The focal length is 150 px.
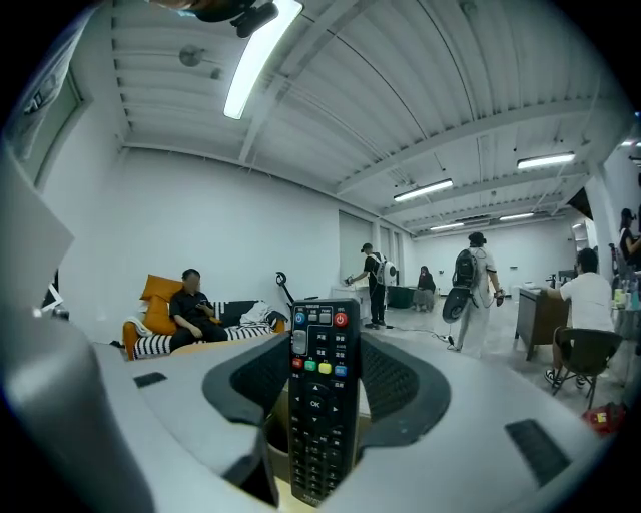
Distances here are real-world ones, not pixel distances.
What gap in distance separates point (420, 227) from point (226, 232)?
5.629 meters

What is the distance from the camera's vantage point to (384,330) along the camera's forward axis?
2.531 m

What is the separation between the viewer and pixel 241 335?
1.430 m

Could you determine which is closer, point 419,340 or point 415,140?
point 415,140

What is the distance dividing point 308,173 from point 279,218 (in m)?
1.068

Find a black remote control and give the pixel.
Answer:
(317,401)

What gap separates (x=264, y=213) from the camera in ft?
7.719

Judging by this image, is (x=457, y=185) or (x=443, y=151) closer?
(x=443, y=151)

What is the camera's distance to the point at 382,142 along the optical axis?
5.973 feet

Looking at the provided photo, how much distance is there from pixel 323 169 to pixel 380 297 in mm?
2590

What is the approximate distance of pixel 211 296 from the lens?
1.774 m

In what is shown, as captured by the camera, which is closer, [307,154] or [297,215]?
[307,154]

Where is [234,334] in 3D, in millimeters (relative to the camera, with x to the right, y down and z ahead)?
(-963, 828, 1423)

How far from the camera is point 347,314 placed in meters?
0.099

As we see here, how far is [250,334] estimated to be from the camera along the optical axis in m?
1.478

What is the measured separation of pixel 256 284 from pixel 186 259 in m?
1.057

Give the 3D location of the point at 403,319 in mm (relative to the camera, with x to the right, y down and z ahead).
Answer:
(1805, 1364, 3047)

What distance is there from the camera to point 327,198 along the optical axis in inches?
126.38
